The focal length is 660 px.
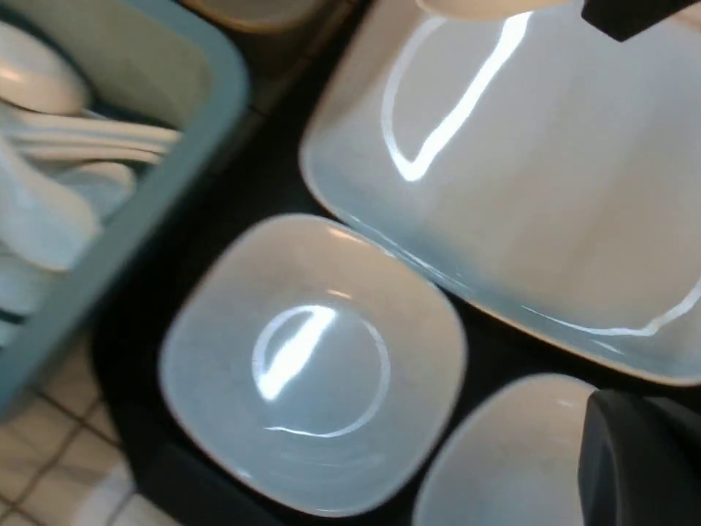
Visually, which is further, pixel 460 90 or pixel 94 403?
pixel 460 90

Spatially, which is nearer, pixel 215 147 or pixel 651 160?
pixel 215 147

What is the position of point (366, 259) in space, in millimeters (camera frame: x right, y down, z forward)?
(8, -2, 329)

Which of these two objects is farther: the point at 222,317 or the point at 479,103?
the point at 479,103

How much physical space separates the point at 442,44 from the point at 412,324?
17.0cm

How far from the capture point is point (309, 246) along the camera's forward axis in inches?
12.94

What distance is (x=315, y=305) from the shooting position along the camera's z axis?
0.332m

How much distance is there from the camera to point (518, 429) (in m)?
0.303

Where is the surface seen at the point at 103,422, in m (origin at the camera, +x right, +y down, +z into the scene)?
(-0.115, 0.074, 0.315)

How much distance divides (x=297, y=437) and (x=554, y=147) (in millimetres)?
210

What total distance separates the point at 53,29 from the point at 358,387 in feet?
0.790

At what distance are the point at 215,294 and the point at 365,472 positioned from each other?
10.7 centimetres

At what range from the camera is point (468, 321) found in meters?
0.330

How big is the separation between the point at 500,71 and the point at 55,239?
0.252 m

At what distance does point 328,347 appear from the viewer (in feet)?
1.066

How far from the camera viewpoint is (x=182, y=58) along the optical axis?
312 mm

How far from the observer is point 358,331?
32.7cm

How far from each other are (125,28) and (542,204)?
0.227 metres

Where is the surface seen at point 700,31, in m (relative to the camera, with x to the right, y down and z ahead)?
(0.210, -0.140, 0.388)

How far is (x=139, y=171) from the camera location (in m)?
0.332

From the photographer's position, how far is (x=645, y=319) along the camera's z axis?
0.329 m
